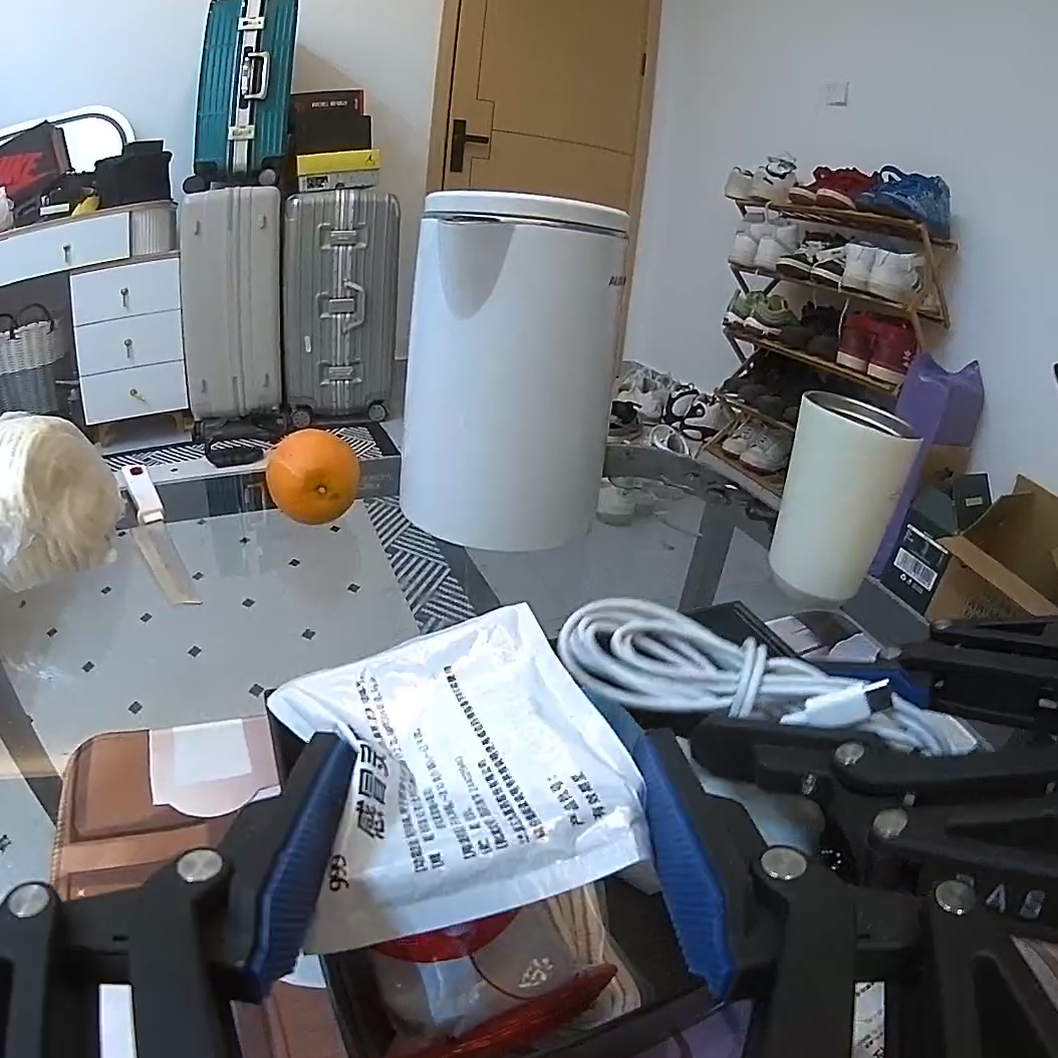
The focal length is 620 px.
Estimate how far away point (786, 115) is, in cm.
143.9
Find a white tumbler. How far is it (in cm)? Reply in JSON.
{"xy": [851, 462], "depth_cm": 31.2}
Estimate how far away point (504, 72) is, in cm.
174.3
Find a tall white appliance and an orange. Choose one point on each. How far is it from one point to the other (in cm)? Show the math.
Tall white appliance: pixel (517, 276), depth ≈ 31.2 cm
Orange: pixel (310, 476), depth ≈ 37.1 cm
Gap across the image ≈ 16.4 cm
Depth gap = 37.1 - 31.2 = 5.9 cm
Total distance = sqrt(gap across the image^2 + depth gap^2) = sqrt(16.4^2 + 5.9^2) = 17.4 cm
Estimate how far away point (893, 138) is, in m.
1.127
